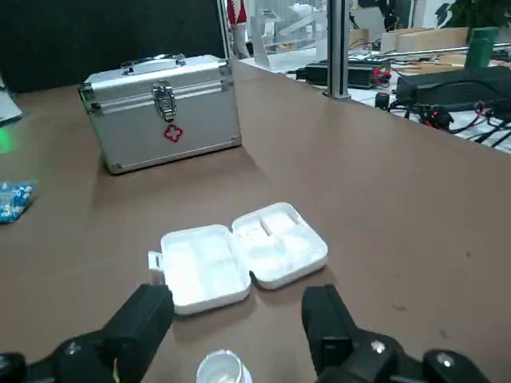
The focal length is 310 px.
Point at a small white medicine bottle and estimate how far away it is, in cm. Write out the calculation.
Location: (219, 369)
Edges: (199, 366), (244, 366)
Span in pixels = 244 - 199 = 45 px
True span ≈ 2.7 cm
Distance = focal length × true span / span in pixels = 310 × 2.7 / 45 = 18.6 cm
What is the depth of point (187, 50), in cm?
165.5
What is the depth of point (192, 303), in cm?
25.8
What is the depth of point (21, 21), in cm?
140.0
